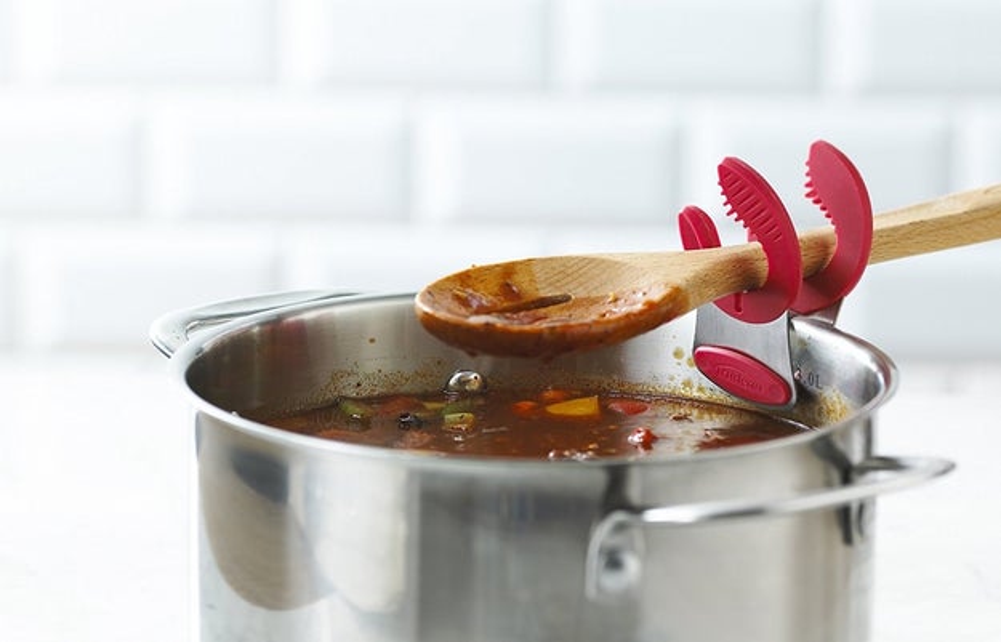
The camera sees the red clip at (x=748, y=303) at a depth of 31 in.
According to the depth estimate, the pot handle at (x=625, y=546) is 24 in from the camera.
